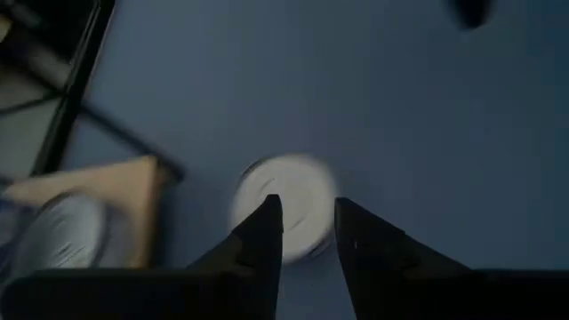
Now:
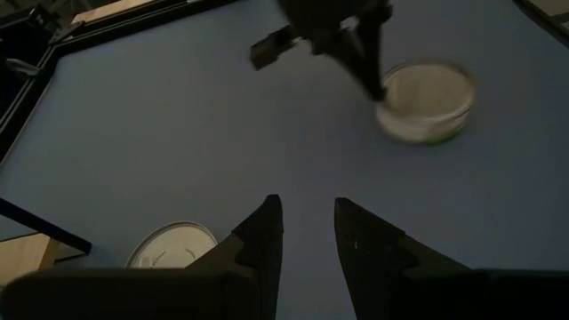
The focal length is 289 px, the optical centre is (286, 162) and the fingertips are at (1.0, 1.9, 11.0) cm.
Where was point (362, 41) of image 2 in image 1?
out of view
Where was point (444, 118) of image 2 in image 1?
out of view
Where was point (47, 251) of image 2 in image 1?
[155, 176]
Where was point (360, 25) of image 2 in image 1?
out of view
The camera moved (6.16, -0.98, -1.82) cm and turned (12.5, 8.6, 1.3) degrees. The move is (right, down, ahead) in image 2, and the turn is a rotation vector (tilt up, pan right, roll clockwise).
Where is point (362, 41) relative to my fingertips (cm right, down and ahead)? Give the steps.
In image 1: out of view, so can't triangulate
Depth by eye ≈ 24.2 cm
Right of the camera = (x − centre x) × depth / focal length = (362 − 286) × 24.2 / 289 = 6.4 cm
Down from the camera = (y − centre y) × depth / focal length = (41 − 162) × 24.2 / 289 = -10.1 cm
From the fingertips = (right, down, depth) − fingertips = (6.4, -10.1, 24.2) − (1.0, 1.9, 11.0) = (5.4, -12.0, 13.2) cm
Between the fingers? no
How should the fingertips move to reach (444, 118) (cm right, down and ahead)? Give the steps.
In image 1: out of view, so can't triangulate
Depth by eye ≈ 25.3 cm
Right of the camera = (x − centre x) × depth / focal length = (444 − 286) × 25.3 / 289 = 13.8 cm
Down from the camera = (y − centre y) × depth / focal length = (118 − 162) × 25.3 / 289 = -3.9 cm
From the fingertips = (right, down, depth) − fingertips = (13.8, -3.9, 25.3) − (1.0, 1.9, 11.0) = (12.8, -5.8, 14.3) cm
Between the fingers? no
